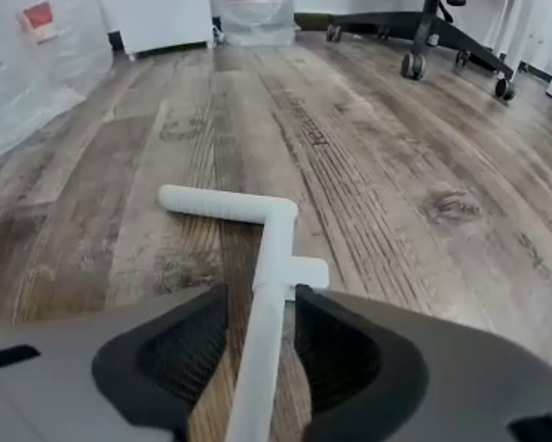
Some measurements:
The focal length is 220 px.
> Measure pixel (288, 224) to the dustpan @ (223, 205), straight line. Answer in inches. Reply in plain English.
2.1 in
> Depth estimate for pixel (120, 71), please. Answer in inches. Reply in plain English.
17.8 in or so.
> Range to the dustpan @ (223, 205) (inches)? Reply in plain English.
That's 6.9 in.
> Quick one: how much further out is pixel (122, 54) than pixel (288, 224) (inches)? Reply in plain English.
Approximately 17.0 in.
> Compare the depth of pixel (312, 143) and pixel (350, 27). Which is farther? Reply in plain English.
It's pixel (350, 27).
